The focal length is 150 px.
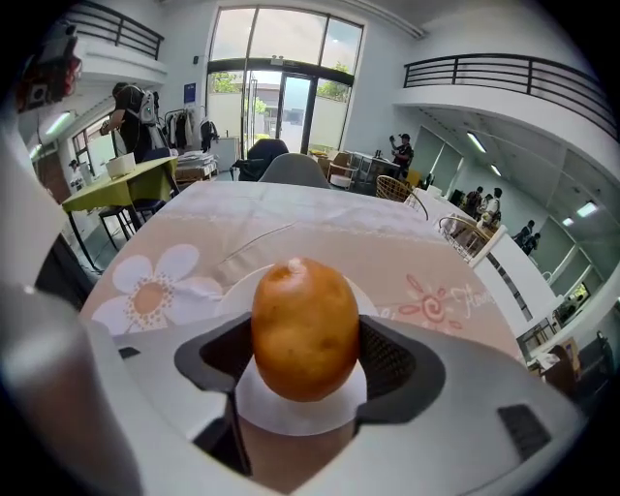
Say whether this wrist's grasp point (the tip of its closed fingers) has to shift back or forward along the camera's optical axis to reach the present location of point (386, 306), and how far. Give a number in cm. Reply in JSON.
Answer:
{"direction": "forward", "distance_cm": 4.9}

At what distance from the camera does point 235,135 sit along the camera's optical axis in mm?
2842

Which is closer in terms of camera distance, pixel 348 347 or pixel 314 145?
pixel 348 347

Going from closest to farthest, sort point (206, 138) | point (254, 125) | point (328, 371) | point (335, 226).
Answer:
point (328, 371)
point (335, 226)
point (206, 138)
point (254, 125)

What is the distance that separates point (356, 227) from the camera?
0.913 ft

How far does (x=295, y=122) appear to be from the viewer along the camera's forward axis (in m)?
2.977

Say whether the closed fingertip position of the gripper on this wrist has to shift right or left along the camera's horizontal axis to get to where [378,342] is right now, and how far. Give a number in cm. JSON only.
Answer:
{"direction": "right", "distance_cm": 4.0}

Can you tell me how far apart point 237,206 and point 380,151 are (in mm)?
3542

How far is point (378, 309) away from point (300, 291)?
0.420ft

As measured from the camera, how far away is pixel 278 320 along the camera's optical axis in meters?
0.063

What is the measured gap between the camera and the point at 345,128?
3095mm

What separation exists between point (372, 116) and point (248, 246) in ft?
14.857

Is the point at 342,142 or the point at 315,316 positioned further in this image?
the point at 342,142

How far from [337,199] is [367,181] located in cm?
292.8

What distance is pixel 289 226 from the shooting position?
0.244 m

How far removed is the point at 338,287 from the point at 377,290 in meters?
0.123

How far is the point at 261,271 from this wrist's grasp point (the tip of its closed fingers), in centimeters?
7.3

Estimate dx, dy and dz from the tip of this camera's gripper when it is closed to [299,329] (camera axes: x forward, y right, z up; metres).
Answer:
(-0.046, 0.002, 0.015)

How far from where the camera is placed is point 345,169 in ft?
9.368

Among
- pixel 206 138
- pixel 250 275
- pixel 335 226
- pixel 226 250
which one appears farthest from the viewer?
pixel 206 138

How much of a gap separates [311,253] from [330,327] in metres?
0.145

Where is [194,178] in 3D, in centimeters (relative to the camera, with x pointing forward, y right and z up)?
(204.5, -205.5, 119.2)

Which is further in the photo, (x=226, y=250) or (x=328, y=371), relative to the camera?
(x=226, y=250)

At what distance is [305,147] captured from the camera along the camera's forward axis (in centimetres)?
340.2

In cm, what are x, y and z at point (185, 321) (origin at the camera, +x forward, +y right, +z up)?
(10.5, -11.9, -7.2)

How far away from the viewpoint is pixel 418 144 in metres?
3.383

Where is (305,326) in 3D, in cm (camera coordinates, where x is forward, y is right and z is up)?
(6.1, -0.2, -3.6)
